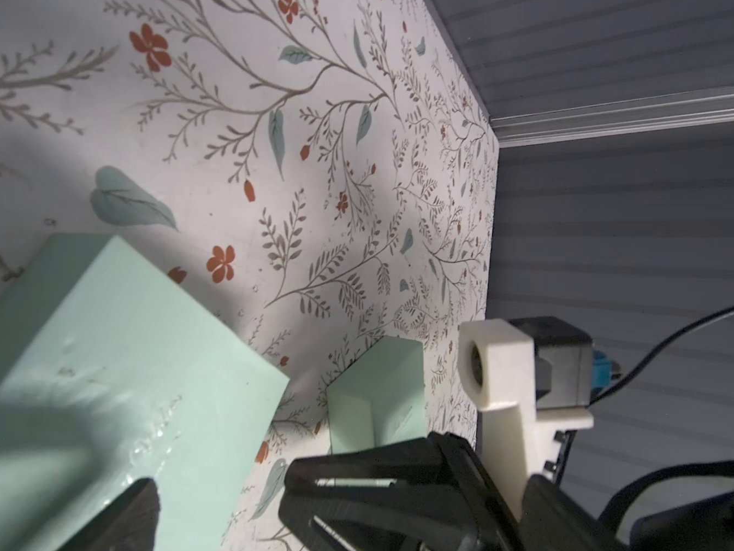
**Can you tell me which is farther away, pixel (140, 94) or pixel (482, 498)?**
pixel (482, 498)

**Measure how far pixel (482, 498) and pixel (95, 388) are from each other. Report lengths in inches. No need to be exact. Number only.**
6

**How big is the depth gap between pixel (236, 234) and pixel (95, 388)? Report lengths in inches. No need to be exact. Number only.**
3

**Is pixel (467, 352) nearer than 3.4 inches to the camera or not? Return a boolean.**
False

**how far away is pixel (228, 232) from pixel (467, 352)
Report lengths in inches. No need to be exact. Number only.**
5

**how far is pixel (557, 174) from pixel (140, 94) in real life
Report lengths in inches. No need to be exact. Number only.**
28

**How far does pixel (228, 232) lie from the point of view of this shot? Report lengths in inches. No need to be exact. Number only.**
6

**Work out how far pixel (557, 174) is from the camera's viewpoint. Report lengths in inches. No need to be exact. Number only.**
27

